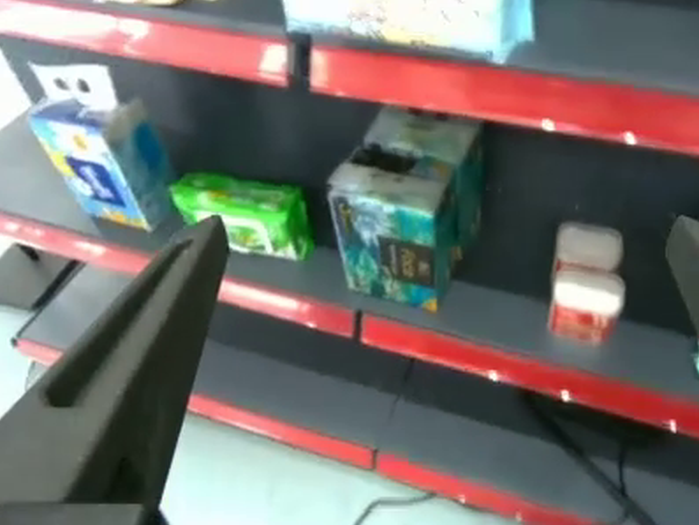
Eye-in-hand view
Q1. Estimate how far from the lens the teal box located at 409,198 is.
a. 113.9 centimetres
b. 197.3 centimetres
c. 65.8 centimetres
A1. c

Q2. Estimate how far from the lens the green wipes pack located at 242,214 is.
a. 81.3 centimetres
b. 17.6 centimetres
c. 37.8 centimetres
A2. a

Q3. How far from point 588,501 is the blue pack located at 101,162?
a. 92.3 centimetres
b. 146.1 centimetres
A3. a

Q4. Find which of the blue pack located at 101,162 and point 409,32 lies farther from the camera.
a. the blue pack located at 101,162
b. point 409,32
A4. a

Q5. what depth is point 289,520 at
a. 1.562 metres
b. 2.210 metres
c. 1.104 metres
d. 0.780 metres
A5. c

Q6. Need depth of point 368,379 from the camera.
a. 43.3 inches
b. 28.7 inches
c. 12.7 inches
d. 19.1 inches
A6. a

